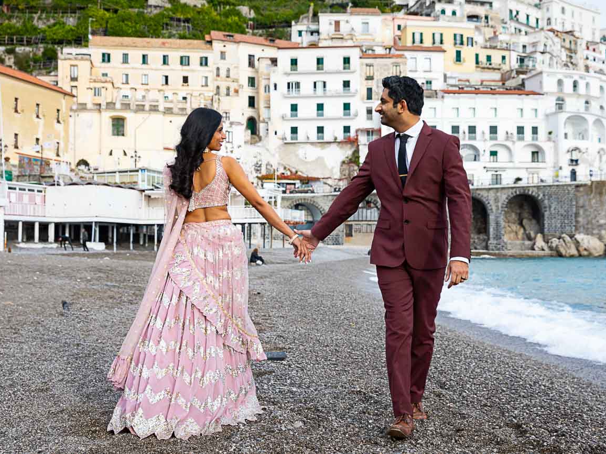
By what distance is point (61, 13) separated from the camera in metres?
72.3

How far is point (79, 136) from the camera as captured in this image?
51.9m

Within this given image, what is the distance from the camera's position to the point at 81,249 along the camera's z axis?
90.0 feet

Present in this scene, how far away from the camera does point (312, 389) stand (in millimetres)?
4687

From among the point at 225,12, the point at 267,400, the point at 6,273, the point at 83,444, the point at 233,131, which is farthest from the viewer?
the point at 225,12

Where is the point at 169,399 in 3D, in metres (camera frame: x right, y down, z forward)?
(-0.81, 1.04, 3.64)

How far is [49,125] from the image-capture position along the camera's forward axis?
49.6 metres

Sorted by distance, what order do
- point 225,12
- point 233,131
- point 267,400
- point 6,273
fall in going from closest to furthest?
point 267,400, point 6,273, point 233,131, point 225,12

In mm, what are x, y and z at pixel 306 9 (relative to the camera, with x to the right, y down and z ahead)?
(444, -28646, 79000)

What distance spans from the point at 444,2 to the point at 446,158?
78040 millimetres

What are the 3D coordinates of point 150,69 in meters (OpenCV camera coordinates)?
(-15.17, -15.61, 59.70)

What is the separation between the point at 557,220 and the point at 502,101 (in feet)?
43.4

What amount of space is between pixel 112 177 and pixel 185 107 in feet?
58.7

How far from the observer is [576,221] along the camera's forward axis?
167 feet

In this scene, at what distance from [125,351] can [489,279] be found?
2258 centimetres

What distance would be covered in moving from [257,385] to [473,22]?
7745 centimetres

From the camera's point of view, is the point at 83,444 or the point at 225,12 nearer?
the point at 83,444

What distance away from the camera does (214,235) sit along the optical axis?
3.94 meters

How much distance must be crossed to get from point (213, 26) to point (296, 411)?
71.6 m

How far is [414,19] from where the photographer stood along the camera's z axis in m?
67.8

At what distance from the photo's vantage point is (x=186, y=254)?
389cm

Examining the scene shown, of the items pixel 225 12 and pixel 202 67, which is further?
pixel 225 12

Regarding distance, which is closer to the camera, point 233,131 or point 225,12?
point 233,131
